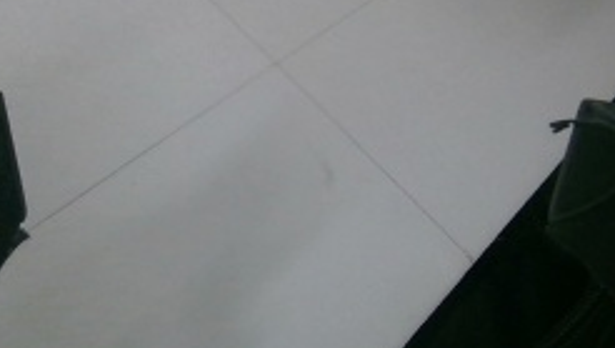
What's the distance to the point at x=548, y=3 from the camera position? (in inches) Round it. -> Approx. 11 inches
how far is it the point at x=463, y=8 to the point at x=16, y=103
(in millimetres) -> Approx. 207 millimetres
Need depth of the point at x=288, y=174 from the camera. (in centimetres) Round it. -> Approx. 20 centimetres
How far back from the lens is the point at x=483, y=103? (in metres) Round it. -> Approx. 0.25 metres
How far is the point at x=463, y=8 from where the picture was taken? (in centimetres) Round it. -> Approx. 27 centimetres
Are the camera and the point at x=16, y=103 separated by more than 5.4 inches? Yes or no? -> Yes
